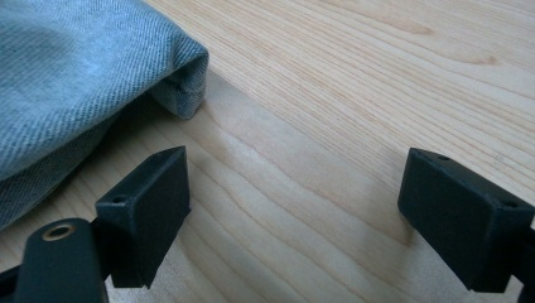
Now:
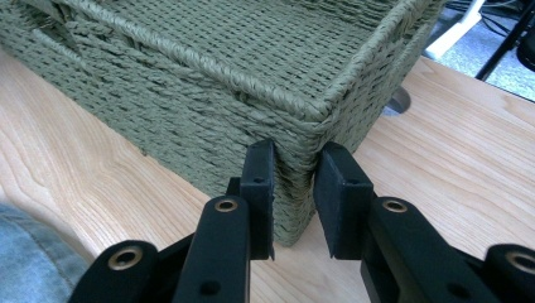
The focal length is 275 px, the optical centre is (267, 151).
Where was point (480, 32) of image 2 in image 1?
out of view
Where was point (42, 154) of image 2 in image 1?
out of view
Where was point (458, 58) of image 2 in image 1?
out of view
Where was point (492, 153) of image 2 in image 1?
out of view
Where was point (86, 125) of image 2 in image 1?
out of view
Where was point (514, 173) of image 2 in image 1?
out of view
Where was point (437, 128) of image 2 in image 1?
out of view
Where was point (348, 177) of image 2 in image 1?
on the gripper
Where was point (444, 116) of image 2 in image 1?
out of view
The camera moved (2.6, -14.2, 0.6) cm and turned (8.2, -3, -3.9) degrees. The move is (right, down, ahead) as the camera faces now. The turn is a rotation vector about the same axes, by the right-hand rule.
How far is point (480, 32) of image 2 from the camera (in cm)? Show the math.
Same point in image 1: out of view, so can't triangulate
Estimated depth ~ 138.2 cm
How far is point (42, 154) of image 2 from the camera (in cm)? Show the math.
Same point in image 1: out of view, so can't triangulate
Estimated depth ~ 22.1 cm
